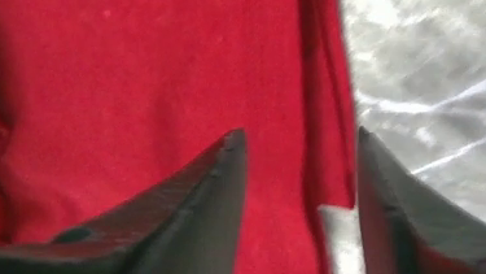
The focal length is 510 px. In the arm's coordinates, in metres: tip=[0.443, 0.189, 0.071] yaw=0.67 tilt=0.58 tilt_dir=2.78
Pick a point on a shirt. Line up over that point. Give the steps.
Shirt: pixel (126, 16)
Where the gripper would land: (348, 76)
Gap right in the image ≈ -0.097 m
Gap up in the image ≈ 0.017 m
Image right, in the arm's axes = (cos(yaw), sin(yaw)) = (cos(0.67), sin(0.67)) = (0.784, 0.621)
Image up, in the arm's axes = (-sin(yaw), cos(yaw)) = (-0.621, 0.784)
Move = gap right × image right + gap up × image up = -0.097 × (0.784, 0.621) + 0.017 × (-0.621, 0.784) = (-0.087, -0.047) m
Goal = tip + move = (0.443, 0.189) + (-0.087, -0.047) = (0.356, 0.142) m
Distance to move = √((-0.087)² + (-0.047)²) = 0.099 m
Lined up before moving (within 0.02 m)? 0.099 ≥ 0.02, so no
